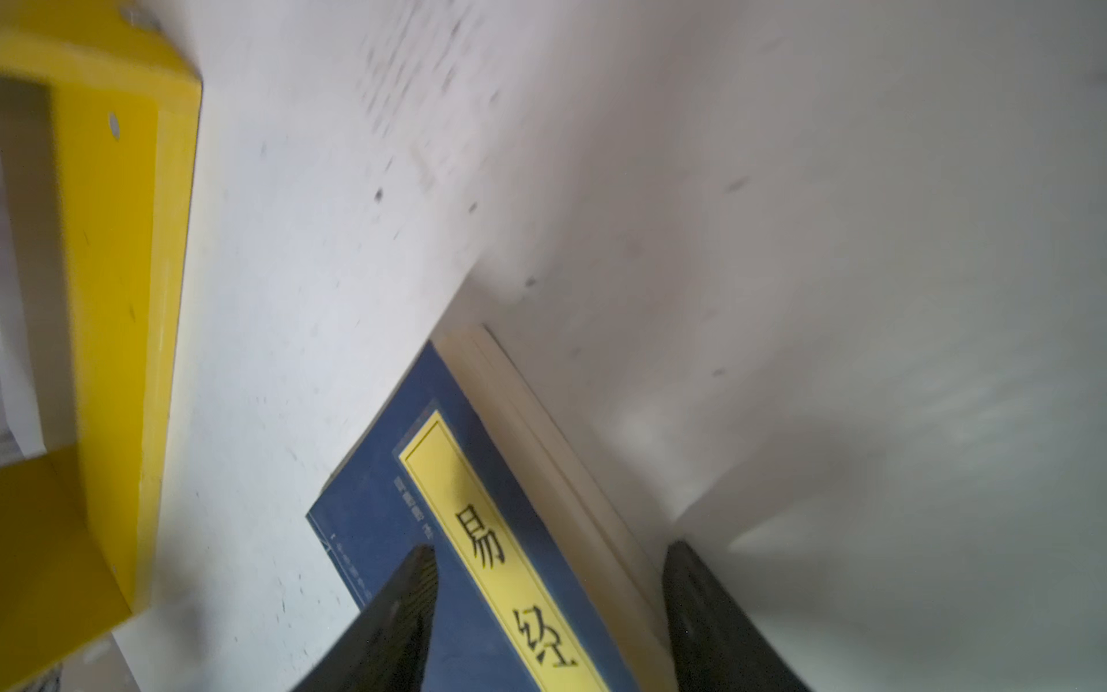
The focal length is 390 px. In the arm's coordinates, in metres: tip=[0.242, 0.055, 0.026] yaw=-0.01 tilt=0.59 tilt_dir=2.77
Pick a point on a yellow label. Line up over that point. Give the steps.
Yellow label: at (509, 582)
Going straight down, the gripper lands at: (547, 562)
Offset right in the picture: about -0.007 m
Offset up in the picture: about -0.005 m
Picture right, in the arm's axes = (cos(yaw), sin(yaw)) = (cos(-0.01), sin(-0.01)) = (1.000, -0.010)
Picture up, in the arm's axes = (-sin(yaw), cos(yaw)) = (0.010, 1.000)
Move = offset right * picture right + offset up * picture up = -0.007 * (1.000, -0.010) + (-0.005) * (0.010, 1.000) = (-0.007, -0.005) m
New position = tip + move = (0.242, 0.055) + (-0.007, -0.005) = (0.235, 0.050) m
Length of the move = sqrt((-0.007)^2 + (-0.005)^2) = 0.009 m
Lined up before moving (within 0.02 m)? 0.009 < 0.02, so yes
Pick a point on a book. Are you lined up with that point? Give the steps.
Book: at (463, 474)
Going straight down, the gripper lands at: (547, 562)
Offset right in the picture: about -0.022 m
Offset up in the picture: about 0.018 m
Picture right, in the arm's axes = (cos(yaw), sin(yaw)) = (cos(-0.01), sin(-0.01)) = (1.000, -0.010)
Picture up, in the arm's axes = (-sin(yaw), cos(yaw)) = (0.010, 1.000)
Move = offset right * picture right + offset up * picture up = -0.022 * (1.000, -0.010) + 0.018 * (0.010, 1.000) = (-0.022, 0.018) m
New position = tip + move = (0.242, 0.055) + (-0.022, 0.018) = (0.220, 0.073) m
Length of the move = sqrt((-0.022)^2 + 0.018^2) = 0.028 m
Lined up (within 0.02 m)? 0.028 >= 0.02, so no
